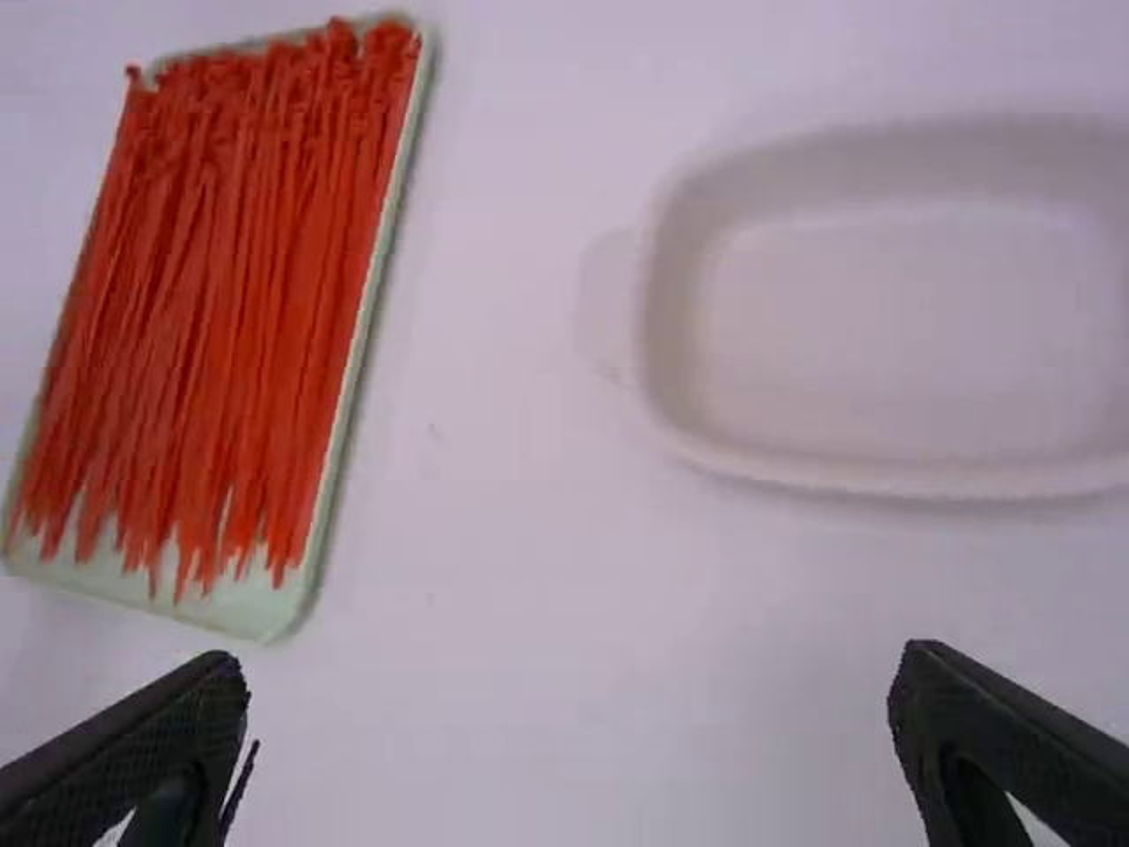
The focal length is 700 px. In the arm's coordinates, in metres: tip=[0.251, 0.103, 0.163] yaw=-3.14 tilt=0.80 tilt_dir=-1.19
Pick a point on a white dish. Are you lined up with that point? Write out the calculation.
White dish: at (796, 464)
Where the gripper would land if lowered vertically: (751, 646)
Offset right in the image: about 0.025 m
Offset up in the image: about 0.063 m
Image right, in the arm's axes = (cos(yaw), sin(yaw)) = (cos(-3.14), sin(-3.14)) = (-1.000, -0.002)
Image up, in the arm's axes = (-sin(yaw), cos(yaw)) = (0.002, -1.000)
Move = offset right * image right + offset up * image up = 0.025 * (-1.000, -0.002) + 0.063 * (0.002, -1.000) = (-0.025, -0.063) m
New position = tip + move = (0.251, 0.103) + (-0.025, -0.063) = (0.226, 0.040) m
Distance to move = sqrt((-0.025)^2 + (-0.063)^2) = 0.068 m
Lined up (within 0.02 m)? 0.068 >= 0.02, so no
